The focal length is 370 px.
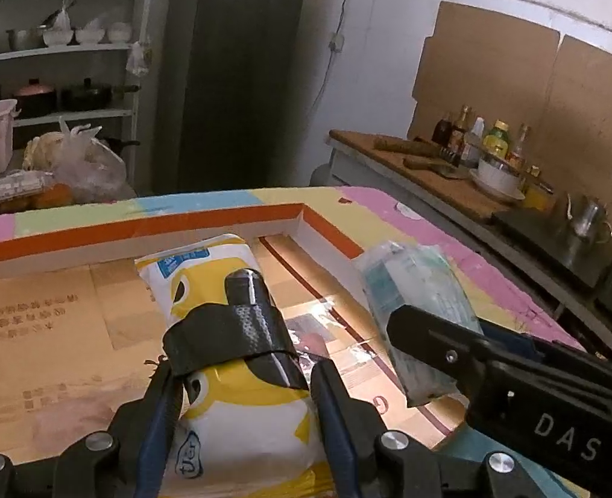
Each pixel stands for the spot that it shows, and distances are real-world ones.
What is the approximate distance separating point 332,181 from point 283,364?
1135mm

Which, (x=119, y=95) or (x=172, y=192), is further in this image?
(x=172, y=192)

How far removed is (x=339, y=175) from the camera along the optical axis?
1.169 meters

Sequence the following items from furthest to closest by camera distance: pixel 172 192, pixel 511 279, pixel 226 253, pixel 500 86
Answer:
pixel 172 192
pixel 500 86
pixel 511 279
pixel 226 253

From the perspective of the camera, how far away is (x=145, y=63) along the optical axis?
1.466 meters

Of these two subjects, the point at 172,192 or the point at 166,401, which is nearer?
the point at 166,401

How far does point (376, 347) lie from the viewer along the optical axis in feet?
0.779

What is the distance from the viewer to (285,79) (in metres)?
1.801

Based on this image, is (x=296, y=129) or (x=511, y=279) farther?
(x=296, y=129)

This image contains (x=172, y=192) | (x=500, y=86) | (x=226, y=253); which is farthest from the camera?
(x=172, y=192)

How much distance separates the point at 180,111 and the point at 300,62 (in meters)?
0.766

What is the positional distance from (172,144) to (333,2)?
1159 millimetres

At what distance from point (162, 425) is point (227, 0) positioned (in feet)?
5.885

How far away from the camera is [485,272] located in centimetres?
38.5

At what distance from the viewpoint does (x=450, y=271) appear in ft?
0.573

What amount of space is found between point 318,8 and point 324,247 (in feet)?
6.438

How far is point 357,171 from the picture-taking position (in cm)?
109.1

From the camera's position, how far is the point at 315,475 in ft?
0.294

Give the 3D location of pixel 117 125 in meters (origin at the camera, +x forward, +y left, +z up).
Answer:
(1.625, 0.927, 0.646)

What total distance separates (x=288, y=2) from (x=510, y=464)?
1.936 m

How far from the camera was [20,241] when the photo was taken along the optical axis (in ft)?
0.631

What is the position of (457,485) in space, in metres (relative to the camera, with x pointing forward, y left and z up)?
(0.066, -0.036, -0.051)

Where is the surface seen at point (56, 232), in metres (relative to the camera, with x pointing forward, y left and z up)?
(0.209, 0.166, 0.014)
